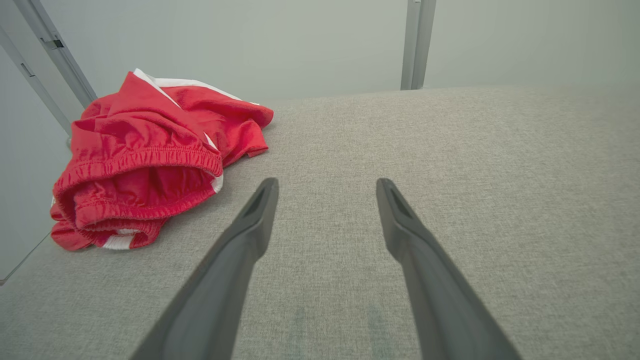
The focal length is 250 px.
Q1. What distance is the surface at (495, 157) from the camera at (inches)?
A1. 9.4

Q2. Find the real distance, not the image one, between the surface at (353, 106) and the surface at (495, 157). (Unit: inches)
A2. 7.9

Q3. Between the surface at (261, 271) and the surface at (149, 59), what's the distance (inches)?
A3. 30.6

Q4. Depth-wise, the surface at (261, 271) or the surface at (235, 136): which comes first?
A4. surface at (261, 271)

Q5. Tell me how far into the scene the surface at (509, 119) sits, measured from the camera. (Unit: inches)
A5. 11.5

Q6. Which object has the greater depth, the surface at (353, 106) or the surface at (149, 59)?
A6. surface at (149, 59)

Q7. From the surface at (235, 136), how far is the surface at (423, 28) (inches)?
A7. 23.7

